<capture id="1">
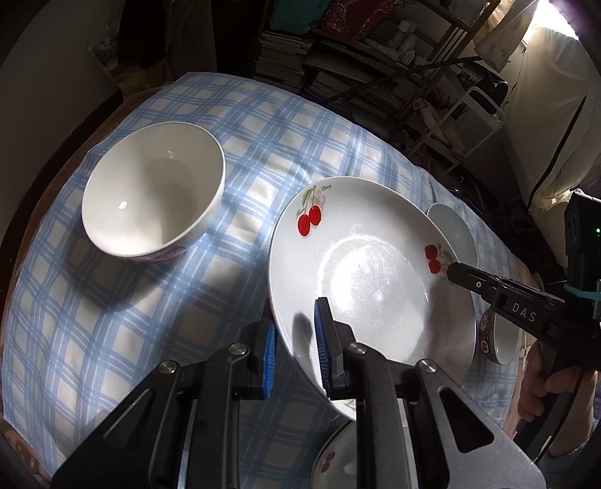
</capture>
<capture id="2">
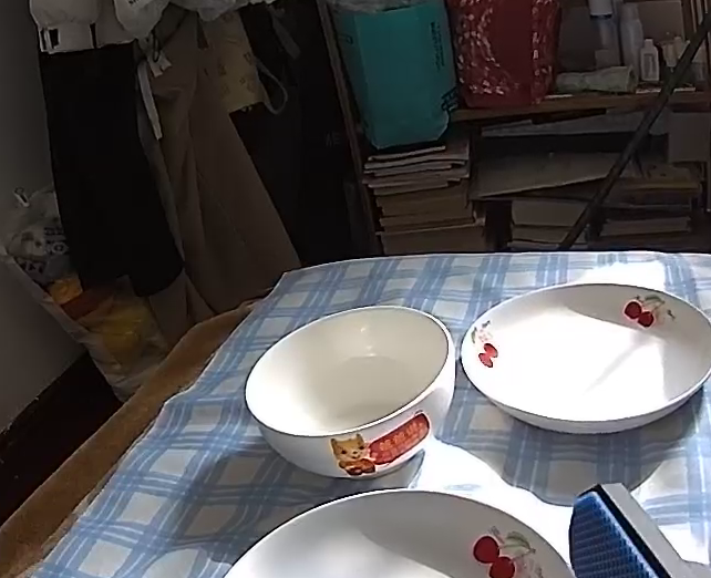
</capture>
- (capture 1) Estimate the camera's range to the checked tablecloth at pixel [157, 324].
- approximately 6.6 inches
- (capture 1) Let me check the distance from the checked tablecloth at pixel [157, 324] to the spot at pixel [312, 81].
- approximately 38.8 inches
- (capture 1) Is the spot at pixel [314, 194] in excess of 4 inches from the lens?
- yes
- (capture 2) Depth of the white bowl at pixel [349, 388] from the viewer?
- approximately 18.9 inches
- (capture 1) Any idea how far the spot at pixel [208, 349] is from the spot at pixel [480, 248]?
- approximately 18.3 inches
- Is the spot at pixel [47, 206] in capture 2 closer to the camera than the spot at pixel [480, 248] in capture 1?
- no
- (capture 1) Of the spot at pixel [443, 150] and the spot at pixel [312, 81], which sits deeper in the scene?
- the spot at pixel [312, 81]
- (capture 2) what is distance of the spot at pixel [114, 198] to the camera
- approximately 43.5 inches
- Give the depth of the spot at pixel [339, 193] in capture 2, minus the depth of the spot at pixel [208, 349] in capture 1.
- 44.5 inches
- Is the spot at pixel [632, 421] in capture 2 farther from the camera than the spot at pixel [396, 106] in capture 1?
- no
